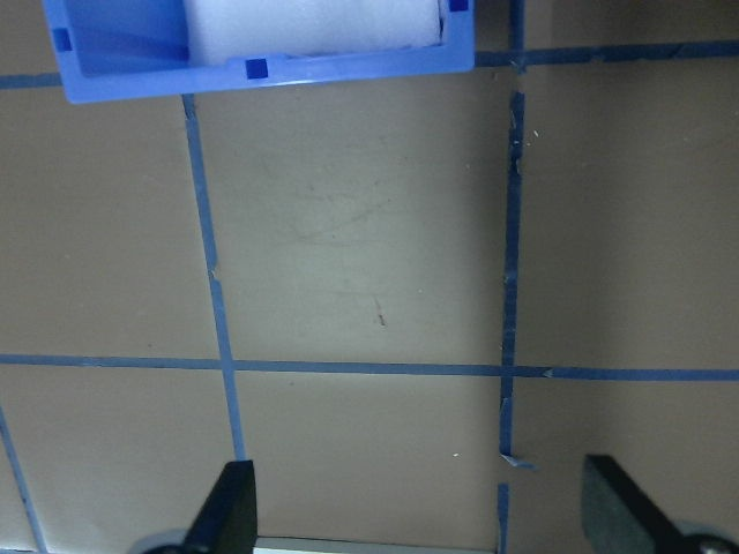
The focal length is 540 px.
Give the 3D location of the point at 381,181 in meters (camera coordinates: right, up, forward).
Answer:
(0.007, 0.073, 0.402)

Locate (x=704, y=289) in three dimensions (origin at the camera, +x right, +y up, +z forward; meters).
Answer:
(0.249, -0.008, 0.400)

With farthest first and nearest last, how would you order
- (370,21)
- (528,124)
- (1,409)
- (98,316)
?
(1,409) > (98,316) > (528,124) > (370,21)

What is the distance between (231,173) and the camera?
41.4 cm

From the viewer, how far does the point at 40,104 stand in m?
0.414

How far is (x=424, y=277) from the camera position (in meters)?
0.423

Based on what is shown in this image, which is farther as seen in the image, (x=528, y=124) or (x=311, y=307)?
(x=311, y=307)

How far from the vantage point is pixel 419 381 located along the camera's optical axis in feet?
1.486

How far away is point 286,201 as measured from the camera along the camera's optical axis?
416 mm

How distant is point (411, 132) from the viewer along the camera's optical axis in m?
0.388

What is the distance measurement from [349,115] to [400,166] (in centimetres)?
5.2

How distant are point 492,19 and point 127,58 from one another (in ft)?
0.757

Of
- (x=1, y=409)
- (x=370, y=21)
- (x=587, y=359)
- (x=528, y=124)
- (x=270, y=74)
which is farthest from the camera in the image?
(x=1, y=409)

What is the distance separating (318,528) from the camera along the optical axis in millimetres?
518

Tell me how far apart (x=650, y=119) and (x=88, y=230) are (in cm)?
43.9

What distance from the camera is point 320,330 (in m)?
0.449

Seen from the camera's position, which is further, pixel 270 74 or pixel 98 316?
pixel 98 316

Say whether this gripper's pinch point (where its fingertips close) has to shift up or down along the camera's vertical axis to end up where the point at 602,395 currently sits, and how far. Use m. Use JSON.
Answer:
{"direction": "down", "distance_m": 0.038}

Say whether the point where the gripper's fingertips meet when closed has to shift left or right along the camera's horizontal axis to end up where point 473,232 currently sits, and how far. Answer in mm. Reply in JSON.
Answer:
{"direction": "right", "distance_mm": 64}

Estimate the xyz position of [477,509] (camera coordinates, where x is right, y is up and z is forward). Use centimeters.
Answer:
(9.5, -21.1, 48.8)

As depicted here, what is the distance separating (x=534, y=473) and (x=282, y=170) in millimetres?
335

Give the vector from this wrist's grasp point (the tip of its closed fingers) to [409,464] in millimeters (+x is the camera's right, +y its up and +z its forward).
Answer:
(20, -109, 321)

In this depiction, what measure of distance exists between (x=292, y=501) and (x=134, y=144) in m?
0.348

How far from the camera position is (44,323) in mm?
479

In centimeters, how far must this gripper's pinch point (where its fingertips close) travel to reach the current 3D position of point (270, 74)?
18.8

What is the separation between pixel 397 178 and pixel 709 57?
0.723ft

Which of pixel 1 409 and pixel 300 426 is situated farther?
pixel 1 409
